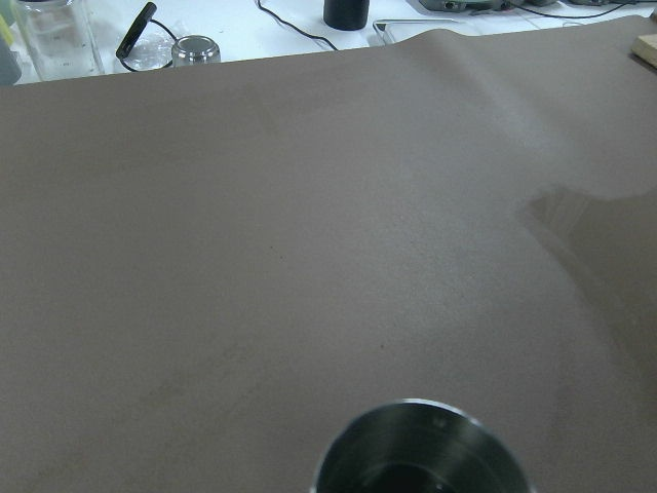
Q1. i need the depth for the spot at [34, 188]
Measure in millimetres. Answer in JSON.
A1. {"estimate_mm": 312}

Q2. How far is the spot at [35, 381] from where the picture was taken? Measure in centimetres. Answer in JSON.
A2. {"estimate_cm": 22.6}

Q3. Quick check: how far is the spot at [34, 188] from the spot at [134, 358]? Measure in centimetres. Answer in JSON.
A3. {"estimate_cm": 15.5}

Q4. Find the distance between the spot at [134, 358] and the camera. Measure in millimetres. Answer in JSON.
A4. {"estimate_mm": 237}

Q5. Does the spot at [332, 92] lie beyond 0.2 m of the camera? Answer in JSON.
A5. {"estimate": true}

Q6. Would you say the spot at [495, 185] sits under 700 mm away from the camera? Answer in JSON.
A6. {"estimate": true}

